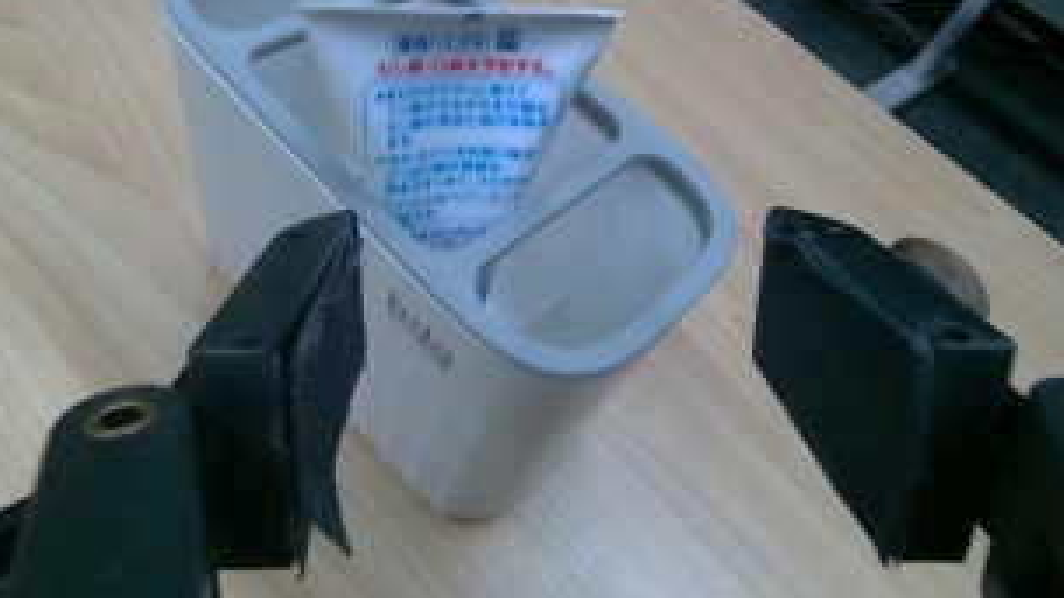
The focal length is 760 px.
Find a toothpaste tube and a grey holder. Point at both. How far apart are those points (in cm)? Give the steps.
Toothpaste tube: at (460, 120), depth ≈ 15.6 cm
Grey holder: at (460, 316), depth ≈ 15.1 cm
Gap in the image plane ≈ 3.9 cm
Depth gap = 15.6 - 15.1 = 0.5 cm
Straight-line distance = sqrt(gap in the image plane^2 + depth gap^2) = sqrt(3.9^2 + 0.5^2) = 3.9 cm
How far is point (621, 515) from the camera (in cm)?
24.6
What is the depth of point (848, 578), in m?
0.25
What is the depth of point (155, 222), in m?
0.28
